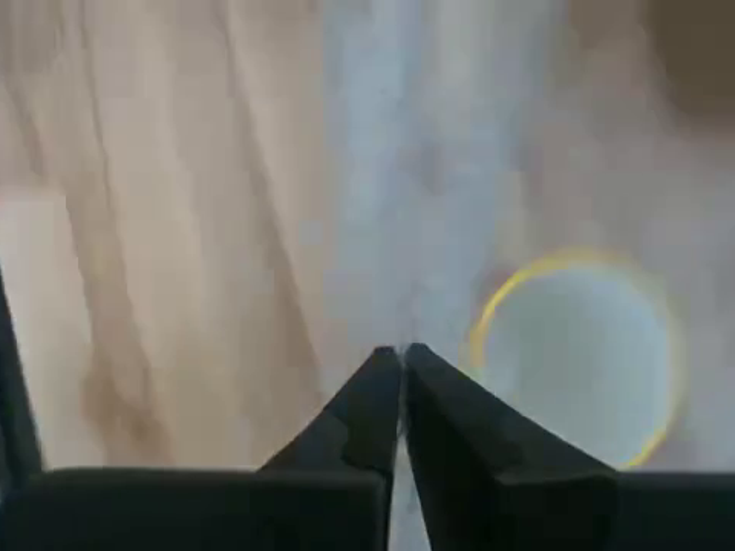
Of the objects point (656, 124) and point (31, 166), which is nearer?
point (31, 166)

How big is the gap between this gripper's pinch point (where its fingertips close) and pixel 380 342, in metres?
0.180

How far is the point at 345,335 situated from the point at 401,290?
0.043m

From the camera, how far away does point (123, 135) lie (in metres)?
0.271

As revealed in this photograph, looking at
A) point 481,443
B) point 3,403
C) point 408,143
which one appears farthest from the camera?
point 408,143

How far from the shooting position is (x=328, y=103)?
0.977 ft

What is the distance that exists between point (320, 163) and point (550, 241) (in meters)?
0.151

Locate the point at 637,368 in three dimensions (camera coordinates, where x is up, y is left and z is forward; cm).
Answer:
(-5.9, -17.1, 32.1)

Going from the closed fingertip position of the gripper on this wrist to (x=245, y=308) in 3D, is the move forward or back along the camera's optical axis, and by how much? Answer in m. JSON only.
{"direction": "forward", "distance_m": 0.165}

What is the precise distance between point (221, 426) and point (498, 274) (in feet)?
0.600

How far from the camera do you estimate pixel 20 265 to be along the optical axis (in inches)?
9.96

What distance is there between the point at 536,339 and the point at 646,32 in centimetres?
22.9

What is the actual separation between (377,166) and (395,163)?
0.012 meters

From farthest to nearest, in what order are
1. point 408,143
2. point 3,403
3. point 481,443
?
point 408,143
point 3,403
point 481,443

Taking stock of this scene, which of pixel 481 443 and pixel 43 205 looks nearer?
pixel 481 443

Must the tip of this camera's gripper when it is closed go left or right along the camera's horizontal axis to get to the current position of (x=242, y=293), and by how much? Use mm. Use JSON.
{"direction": "left", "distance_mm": 76}

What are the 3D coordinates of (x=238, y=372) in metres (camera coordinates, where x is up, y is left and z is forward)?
(-0.053, 0.071, 0.270)

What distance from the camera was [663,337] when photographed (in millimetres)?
327

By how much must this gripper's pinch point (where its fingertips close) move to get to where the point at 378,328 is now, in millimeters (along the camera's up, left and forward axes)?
(-11, 1, 180)

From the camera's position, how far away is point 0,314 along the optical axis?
249mm

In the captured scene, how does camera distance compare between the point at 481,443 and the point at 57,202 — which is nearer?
the point at 481,443

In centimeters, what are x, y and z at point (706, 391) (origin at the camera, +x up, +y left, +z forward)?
(-7.5, -22.0, 32.9)

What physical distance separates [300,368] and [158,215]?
0.377 feet

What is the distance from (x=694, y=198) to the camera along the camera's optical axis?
0.344 meters

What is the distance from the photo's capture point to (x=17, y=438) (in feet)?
0.803

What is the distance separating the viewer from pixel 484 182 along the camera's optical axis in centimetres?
31.3

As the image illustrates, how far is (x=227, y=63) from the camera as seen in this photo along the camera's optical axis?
0.944 feet
